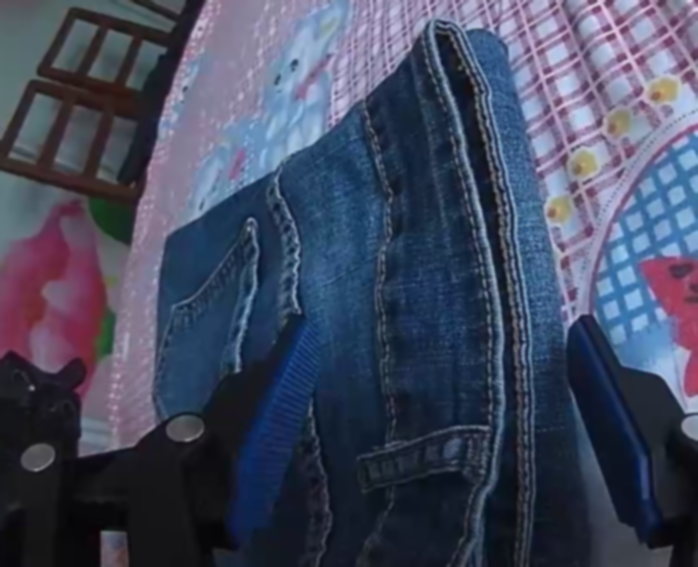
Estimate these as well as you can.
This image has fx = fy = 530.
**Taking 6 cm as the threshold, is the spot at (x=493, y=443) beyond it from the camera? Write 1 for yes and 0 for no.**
1

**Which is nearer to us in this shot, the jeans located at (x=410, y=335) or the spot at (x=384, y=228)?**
jeans located at (x=410, y=335)

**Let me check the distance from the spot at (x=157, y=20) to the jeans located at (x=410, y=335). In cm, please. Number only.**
240.0

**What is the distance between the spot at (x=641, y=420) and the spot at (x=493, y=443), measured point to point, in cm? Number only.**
4.4

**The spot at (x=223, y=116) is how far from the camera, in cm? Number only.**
51.0

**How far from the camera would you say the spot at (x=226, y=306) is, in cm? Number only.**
25.8

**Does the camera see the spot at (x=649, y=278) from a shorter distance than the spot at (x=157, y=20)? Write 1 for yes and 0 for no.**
1

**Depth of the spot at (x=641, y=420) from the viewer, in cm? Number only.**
7.7

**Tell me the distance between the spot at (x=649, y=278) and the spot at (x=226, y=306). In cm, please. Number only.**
19.4

